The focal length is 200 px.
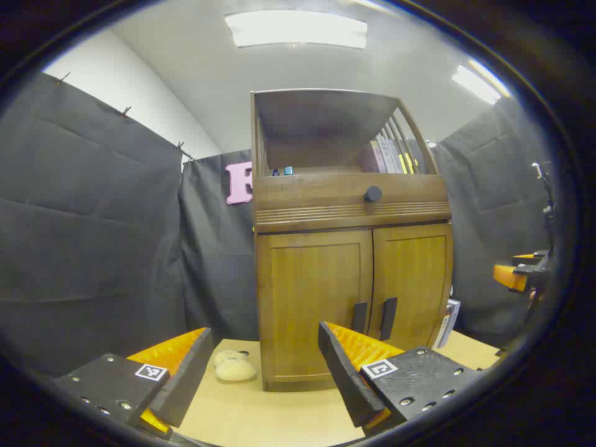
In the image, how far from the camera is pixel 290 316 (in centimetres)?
38.5

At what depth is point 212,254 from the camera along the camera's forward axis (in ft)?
3.372

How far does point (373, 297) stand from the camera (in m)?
0.399

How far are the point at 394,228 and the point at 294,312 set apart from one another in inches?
12.07

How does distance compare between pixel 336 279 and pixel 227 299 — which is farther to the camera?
pixel 227 299

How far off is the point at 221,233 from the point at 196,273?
303 mm

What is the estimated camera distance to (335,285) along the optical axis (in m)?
0.400

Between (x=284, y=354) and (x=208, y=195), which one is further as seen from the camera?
(x=208, y=195)

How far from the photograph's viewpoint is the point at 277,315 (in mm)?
382

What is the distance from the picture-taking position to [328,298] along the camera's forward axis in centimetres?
39.6

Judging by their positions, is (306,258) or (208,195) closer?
(306,258)

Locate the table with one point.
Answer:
(258,416)

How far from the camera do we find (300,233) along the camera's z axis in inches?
16.22

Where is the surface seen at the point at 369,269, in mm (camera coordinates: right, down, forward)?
(161, 112, 408)

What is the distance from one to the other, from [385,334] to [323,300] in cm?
20.2

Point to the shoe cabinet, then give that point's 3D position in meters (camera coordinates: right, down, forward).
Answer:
[351, 248], at (0.117, 0.060, 0.414)

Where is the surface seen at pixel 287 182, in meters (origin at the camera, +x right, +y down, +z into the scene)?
(-0.021, -0.102, 0.432)

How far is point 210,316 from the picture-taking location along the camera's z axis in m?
0.954

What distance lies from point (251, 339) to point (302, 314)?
83.8 cm
